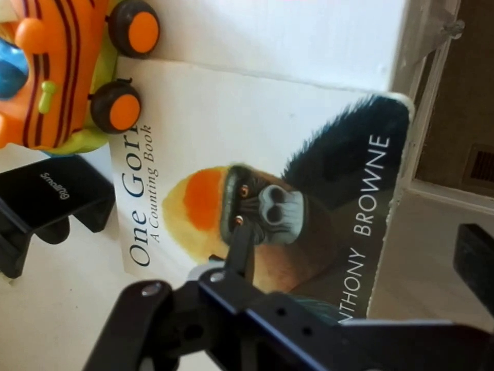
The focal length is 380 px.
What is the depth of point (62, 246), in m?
0.349
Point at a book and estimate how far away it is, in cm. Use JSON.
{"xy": [272, 206], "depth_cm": 21.7}
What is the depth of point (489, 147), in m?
1.176
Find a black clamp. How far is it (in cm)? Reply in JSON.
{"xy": [41, 196], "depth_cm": 24.8}
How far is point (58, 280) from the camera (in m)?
0.376
